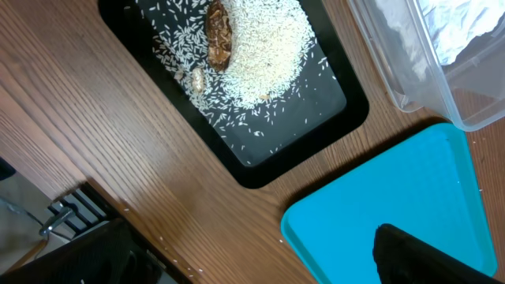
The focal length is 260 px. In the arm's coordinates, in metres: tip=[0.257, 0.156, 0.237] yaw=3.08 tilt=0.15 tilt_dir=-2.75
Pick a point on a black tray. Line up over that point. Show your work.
Black tray: pixel (334, 107)
Spot straight below the gripper: (227, 95)
Gap right in the image ≈ 0.139 m
Gap up in the image ≈ -0.017 m
Image right, in the arm's axes = (cos(yaw), sin(yaw)) = (cos(3.08), sin(3.08)) = (-0.998, 0.062)
Image up, in the arm's axes = (-sin(yaw), cos(yaw)) = (-0.062, -0.998)
Move = gap right × image right + gap up × image up = 0.139 × (-0.998, 0.062) + (-0.017) × (-0.062, -0.998) = (-0.138, 0.026) m
Goal = tip + move = (0.257, 0.156) + (-0.138, 0.026) = (0.119, 0.182) m
Length of the move = √((-0.138)² + 0.026²) = 0.140 m
Lined up to begin with (within 0.02 m)? 0.140 ≥ 0.02, so no
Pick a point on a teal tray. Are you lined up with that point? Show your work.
Teal tray: pixel (411, 190)
Spot straight below the gripper: (227, 95)
Gap right in the image ≈ 0.291 m
Gap up in the image ≈ -0.157 m
Image right, in the arm's axes = (cos(yaw), sin(yaw)) = (cos(3.08), sin(3.08)) = (-0.998, 0.062)
Image up, in the arm's axes = (-sin(yaw), cos(yaw)) = (-0.062, -0.998)
Move = gap right × image right + gap up × image up = 0.291 × (-0.998, 0.062) + (-0.157) × (-0.062, -0.998) = (-0.281, 0.175) m
Goal = tip + move = (0.257, 0.156) + (-0.281, 0.175) = (-0.024, 0.331) m
Length of the move = √((-0.281)² + 0.175²) = 0.331 m
Lined up (within 0.02 m)? 0.331 ≥ 0.02, so no
